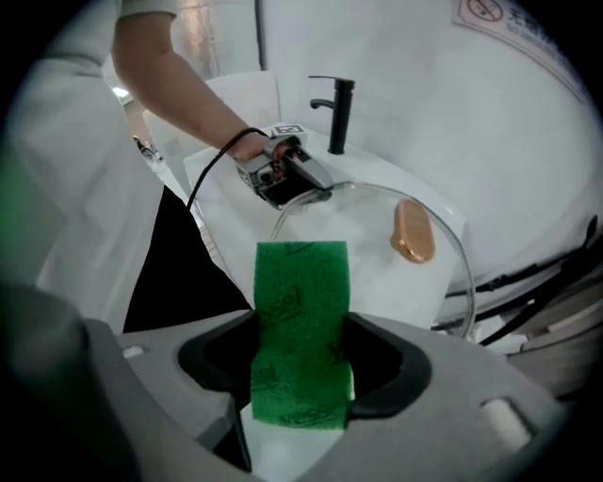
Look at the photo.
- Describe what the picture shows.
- A gripper holds a green sponge over a white washbasin area while a person beside it holds another gripper-like device near a black tap.
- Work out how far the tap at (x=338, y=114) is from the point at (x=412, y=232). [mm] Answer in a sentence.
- In the real scene, the tap at (x=338, y=114) and the point at (x=412, y=232) are separated by 324 millimeters, point to point.
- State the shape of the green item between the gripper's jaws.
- It is roughly rectangular.
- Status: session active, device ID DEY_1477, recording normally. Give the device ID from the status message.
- DEY_1477
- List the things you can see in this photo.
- A green sponge, gripper jaws, a black tap, a white basin, a clear round-rimmed object, an orange-brown oval object, a person holding a device, cables and a wall sign.
